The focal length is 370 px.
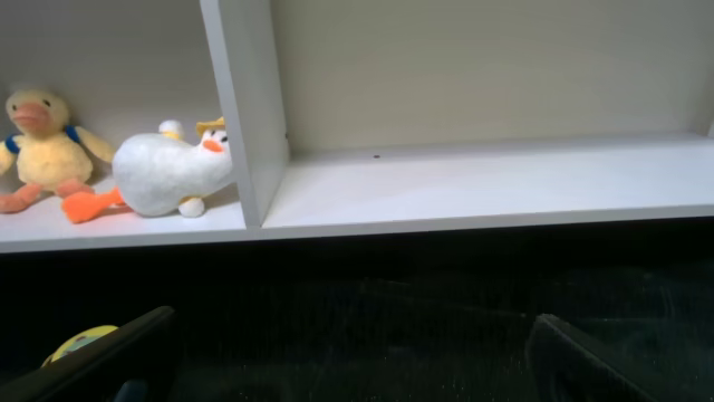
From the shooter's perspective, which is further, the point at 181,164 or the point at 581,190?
the point at 581,190

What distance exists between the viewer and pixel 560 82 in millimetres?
431

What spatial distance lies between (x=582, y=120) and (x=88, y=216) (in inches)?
21.90

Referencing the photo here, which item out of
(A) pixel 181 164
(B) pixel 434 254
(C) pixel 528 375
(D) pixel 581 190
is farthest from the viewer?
(B) pixel 434 254

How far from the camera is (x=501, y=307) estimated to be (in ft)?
1.09

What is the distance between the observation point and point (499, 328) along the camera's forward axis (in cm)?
31.3

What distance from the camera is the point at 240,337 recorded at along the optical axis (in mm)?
325

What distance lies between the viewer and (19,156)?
1.252 feet

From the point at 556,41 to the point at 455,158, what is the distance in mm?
172

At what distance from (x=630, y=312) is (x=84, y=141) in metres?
0.58

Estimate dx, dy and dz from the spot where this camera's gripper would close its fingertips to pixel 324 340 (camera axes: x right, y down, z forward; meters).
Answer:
(-0.027, 0.086, 0.216)

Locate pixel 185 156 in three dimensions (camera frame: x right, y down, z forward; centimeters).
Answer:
(-14.7, -4.1, 31.7)

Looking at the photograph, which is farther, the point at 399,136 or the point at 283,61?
the point at 399,136

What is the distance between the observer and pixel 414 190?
14.07 inches

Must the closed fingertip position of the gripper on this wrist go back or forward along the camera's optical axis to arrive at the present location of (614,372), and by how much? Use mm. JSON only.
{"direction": "back", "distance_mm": 31}

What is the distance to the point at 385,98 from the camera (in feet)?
1.43

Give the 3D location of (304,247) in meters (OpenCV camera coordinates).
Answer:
(-0.061, 0.051, 0.439)

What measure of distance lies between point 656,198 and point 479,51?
23.0 cm

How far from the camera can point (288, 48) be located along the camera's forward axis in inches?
16.07

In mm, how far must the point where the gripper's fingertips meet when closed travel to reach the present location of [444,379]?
212

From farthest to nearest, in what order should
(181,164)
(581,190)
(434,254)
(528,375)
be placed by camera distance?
(434,254)
(581,190)
(181,164)
(528,375)

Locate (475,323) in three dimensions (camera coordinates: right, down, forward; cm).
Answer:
(10.6, 10.4, 32.0)

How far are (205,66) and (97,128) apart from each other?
6.07 inches

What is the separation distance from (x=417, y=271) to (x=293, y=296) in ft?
0.43

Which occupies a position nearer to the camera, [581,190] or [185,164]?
[185,164]

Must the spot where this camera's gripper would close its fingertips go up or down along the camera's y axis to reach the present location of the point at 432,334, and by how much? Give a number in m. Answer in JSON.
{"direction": "down", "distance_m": 0.080}

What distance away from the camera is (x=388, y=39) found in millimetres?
407
